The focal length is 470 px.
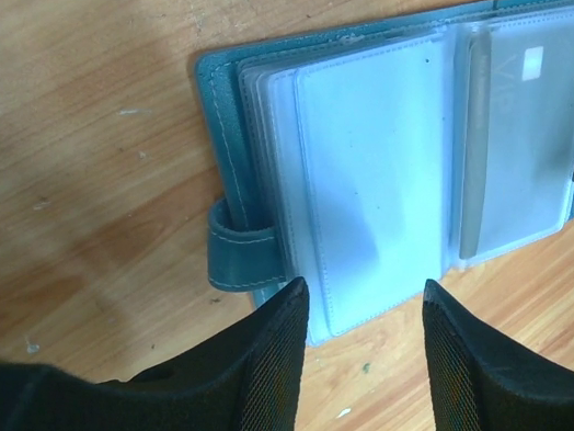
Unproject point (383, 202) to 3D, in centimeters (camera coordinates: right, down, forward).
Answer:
(3.2, -0.4, 15.3)

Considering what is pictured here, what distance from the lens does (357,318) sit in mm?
168

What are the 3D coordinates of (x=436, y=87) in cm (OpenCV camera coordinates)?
(4.7, -4.0, 14.4)

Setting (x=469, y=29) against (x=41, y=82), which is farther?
(x=469, y=29)

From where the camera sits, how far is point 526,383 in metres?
0.065

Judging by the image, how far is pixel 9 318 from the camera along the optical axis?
141mm

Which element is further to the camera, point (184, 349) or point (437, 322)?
point (184, 349)

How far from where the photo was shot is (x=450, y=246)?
0.594 ft

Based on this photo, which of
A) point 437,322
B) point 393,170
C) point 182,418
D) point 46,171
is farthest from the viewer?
point 393,170

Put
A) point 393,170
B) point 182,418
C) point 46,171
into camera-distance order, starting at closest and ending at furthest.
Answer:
point 182,418, point 46,171, point 393,170

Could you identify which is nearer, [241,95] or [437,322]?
[437,322]

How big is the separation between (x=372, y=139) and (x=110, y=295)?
0.299ft

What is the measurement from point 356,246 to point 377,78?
5.3 cm

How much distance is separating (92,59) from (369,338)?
0.144 meters

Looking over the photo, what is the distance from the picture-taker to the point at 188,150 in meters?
0.139

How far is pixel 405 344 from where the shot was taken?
8.29 inches

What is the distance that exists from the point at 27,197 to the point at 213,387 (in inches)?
3.46

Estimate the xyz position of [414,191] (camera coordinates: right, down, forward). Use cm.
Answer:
(4.4, -0.8, 15.7)

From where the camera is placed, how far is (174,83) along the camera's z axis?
13.0 cm

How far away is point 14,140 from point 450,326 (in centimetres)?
11.0

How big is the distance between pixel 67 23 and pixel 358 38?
0.243 feet

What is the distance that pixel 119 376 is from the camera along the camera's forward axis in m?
0.162

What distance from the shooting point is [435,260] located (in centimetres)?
17.7
